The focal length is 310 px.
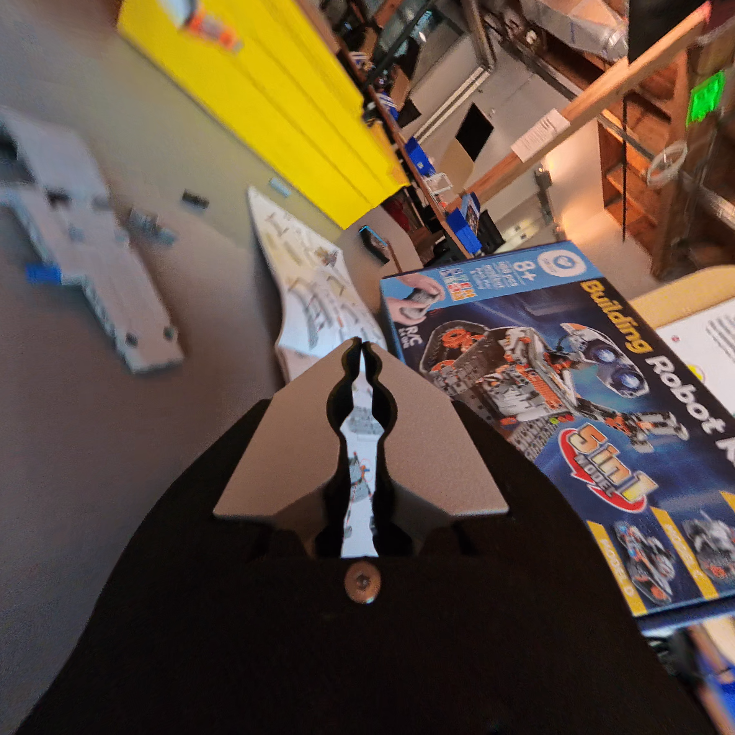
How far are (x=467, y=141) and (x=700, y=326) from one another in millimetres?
2399

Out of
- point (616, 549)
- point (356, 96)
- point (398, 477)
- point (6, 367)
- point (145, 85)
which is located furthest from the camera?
point (356, 96)

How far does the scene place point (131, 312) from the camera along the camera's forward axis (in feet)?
0.444

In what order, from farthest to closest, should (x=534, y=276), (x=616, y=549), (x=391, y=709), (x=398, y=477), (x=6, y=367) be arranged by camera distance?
(x=534, y=276) → (x=616, y=549) → (x=6, y=367) → (x=398, y=477) → (x=391, y=709)

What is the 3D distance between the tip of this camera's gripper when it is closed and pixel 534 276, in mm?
255

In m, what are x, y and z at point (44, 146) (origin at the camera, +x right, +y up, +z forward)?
(-0.135, 0.092, 0.129)

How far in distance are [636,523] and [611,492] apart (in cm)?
2.0

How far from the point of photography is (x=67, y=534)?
0.097 metres

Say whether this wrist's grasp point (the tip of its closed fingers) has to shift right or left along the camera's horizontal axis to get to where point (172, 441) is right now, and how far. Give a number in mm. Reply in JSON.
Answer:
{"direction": "left", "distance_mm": 83}

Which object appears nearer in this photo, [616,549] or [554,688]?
[554,688]

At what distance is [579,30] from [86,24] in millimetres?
5142

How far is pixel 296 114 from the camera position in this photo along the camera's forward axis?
31.0 cm

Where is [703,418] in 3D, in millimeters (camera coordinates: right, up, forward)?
(246, -38, 226)

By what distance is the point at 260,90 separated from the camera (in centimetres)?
29.0

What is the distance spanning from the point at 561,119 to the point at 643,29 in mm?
642

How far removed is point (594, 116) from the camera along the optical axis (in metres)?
2.797

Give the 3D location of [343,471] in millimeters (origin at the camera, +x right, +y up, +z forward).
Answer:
(-6, -25, 73)

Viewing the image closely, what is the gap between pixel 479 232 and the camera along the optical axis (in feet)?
8.046

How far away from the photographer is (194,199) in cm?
21.4

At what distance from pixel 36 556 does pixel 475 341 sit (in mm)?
286

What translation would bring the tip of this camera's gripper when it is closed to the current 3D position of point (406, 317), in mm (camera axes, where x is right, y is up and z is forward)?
(40, 37, 155)

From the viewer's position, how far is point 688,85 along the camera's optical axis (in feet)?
9.200

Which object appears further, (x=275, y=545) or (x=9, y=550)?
(x=9, y=550)

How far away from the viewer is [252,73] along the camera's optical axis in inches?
11.00

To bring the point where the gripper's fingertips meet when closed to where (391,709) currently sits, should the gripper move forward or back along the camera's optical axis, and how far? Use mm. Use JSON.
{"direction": "back", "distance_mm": 115}

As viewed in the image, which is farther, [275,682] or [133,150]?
[133,150]

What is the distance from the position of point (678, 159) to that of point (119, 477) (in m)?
5.430
